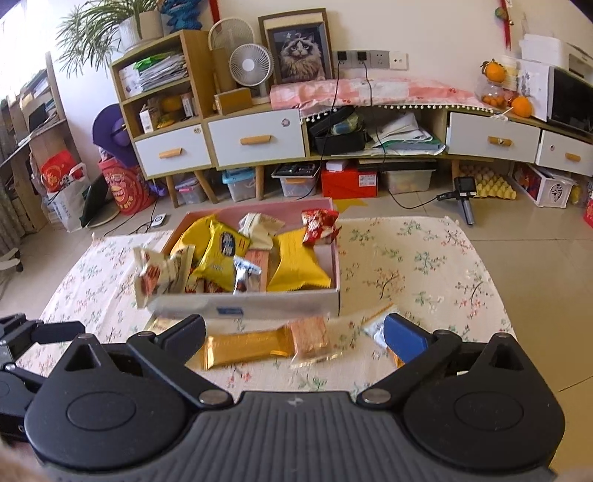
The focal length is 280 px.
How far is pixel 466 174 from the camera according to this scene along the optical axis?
1.013 m

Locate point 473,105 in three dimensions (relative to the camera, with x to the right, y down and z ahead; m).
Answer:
(0.669, -0.548, 0.759)

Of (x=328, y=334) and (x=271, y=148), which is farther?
(x=271, y=148)

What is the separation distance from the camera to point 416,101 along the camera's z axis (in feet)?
2.670

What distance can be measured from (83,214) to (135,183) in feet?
1.268

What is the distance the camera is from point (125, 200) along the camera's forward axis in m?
1.272

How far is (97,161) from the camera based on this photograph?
1.379 metres

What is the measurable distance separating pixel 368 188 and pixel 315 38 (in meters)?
0.691

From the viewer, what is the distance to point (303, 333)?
0.271 m

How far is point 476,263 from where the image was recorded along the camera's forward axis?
330mm

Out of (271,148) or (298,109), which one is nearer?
(298,109)

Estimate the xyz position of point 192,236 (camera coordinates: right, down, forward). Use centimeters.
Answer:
(-14.7, -2.2, 37.9)

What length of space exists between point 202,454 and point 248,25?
1.288 metres

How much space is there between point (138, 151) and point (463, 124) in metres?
1.359

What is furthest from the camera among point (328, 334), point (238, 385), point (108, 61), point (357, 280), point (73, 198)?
point (73, 198)

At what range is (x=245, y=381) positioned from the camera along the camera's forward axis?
0.256 meters

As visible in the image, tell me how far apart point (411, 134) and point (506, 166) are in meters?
0.709

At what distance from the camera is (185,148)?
3.408 ft

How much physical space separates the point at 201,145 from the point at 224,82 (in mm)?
284

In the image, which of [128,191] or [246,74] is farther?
[128,191]

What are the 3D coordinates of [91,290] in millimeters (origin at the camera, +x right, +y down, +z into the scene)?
(-373, 69, 404)

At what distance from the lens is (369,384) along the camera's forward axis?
0.776 feet

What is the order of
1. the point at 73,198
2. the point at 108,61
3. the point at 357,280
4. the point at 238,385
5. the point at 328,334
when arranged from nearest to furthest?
the point at 238,385 < the point at 328,334 < the point at 357,280 < the point at 108,61 < the point at 73,198
